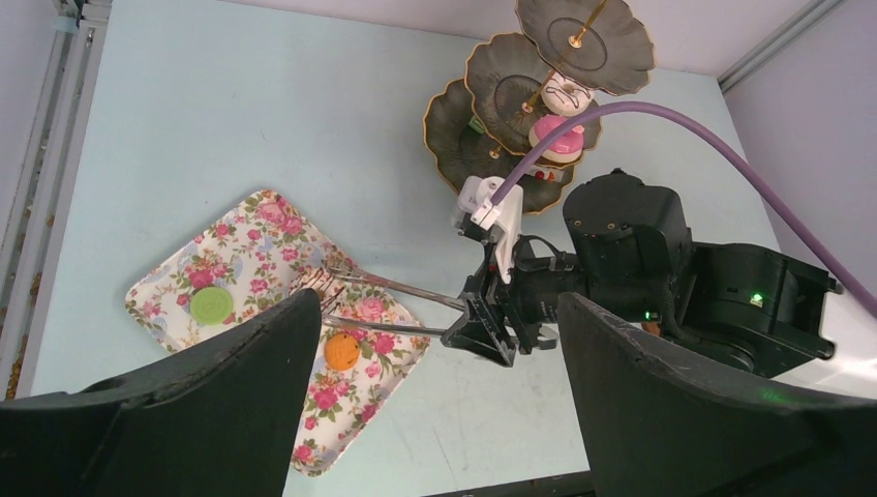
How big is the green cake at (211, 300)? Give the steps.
True span ~ 4.4 cm
Endpoints: (210, 287), (213, 325)
Apparent span = sqrt((213 - 210)**2 + (325 - 287)**2) = 38 px
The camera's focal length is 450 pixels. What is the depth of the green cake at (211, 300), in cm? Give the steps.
Depth = focal length * true span / apparent span = 450 * 4.4 / 38 = 52.1 cm
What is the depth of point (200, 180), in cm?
56.3
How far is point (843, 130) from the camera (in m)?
0.76
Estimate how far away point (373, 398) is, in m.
0.53
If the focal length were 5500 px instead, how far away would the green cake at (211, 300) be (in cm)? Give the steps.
Depth = focal length * true span / apparent span = 5500 * 4.4 / 38 = 636.8 cm
